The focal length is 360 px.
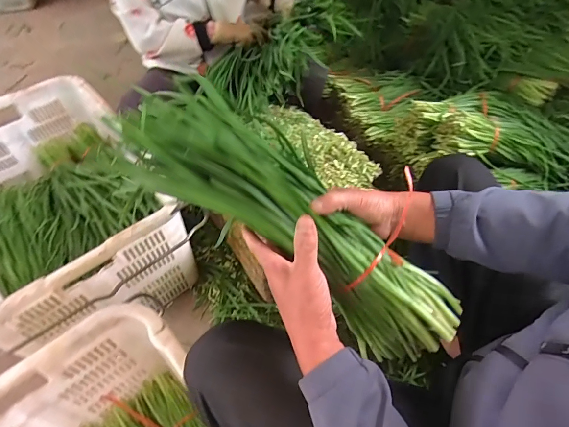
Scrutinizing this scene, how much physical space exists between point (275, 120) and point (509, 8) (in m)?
0.790

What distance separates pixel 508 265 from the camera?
0.440m

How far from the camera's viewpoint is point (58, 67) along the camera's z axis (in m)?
1.643

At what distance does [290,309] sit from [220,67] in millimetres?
787

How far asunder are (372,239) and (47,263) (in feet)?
2.750

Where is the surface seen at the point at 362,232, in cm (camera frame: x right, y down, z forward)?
(9.5, 2.3, 43.6)

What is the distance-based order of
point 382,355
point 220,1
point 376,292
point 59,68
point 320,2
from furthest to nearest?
point 59,68 > point 220,1 > point 320,2 > point 382,355 > point 376,292

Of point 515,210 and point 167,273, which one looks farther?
point 167,273

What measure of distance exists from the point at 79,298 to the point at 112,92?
4.506 feet

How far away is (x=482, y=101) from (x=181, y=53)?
0.818 m

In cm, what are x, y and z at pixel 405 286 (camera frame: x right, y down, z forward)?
(14.0, 8.5, 41.4)

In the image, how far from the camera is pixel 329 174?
2.813 ft

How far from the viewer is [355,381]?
349 millimetres

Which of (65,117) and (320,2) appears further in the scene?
(65,117)

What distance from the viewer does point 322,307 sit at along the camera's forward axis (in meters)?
0.363

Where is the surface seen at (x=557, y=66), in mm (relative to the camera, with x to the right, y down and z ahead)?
(787, -421, 1025)

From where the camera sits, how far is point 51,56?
1747mm

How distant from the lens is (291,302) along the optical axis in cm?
36.5

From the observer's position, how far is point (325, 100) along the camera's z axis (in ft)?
4.323

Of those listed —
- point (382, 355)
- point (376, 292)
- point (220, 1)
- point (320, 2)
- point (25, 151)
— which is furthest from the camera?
point (25, 151)

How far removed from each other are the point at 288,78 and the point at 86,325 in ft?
2.168

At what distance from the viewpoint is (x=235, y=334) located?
1.476ft

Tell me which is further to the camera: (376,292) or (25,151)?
(25,151)
